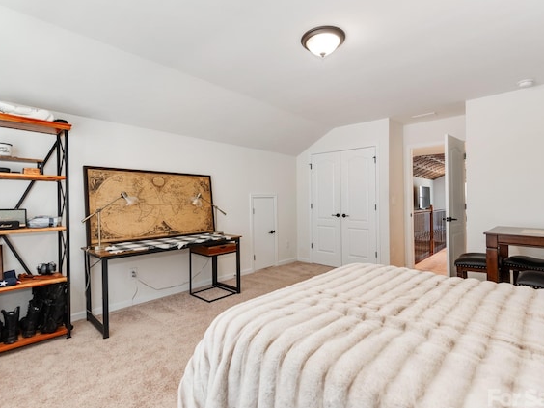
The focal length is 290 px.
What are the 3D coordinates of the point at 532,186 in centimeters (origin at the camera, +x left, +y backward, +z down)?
(-307, -333, -20)

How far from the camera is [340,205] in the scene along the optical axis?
5.11 metres

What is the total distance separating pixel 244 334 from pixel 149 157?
10.1 feet

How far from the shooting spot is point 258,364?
1035mm

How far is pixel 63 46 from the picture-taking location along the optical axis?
7.66 ft

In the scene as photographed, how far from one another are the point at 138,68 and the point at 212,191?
192 centimetres

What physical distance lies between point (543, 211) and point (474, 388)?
362 centimetres

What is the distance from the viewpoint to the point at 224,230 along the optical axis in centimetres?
446

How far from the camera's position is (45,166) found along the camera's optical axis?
9.39 feet

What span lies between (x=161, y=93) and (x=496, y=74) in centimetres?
347

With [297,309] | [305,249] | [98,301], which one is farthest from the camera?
[305,249]

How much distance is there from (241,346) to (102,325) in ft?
7.18

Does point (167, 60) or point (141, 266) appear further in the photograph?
point (141, 266)

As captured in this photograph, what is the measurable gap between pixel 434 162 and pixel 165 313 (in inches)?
287

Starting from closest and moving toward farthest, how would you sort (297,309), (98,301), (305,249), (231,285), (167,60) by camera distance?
(297,309), (167,60), (98,301), (231,285), (305,249)

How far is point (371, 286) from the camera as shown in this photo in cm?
168

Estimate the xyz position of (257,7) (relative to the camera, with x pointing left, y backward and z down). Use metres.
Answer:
(0.10, -1.95, -1.29)

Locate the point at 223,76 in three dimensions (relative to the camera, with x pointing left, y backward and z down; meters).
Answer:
(0.49, -3.01, -1.29)

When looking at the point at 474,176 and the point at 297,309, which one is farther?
the point at 474,176

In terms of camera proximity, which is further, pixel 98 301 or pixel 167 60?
pixel 98 301

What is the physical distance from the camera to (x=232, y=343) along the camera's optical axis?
3.74 feet

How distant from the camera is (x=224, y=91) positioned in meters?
3.39

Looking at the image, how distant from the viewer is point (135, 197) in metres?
3.37
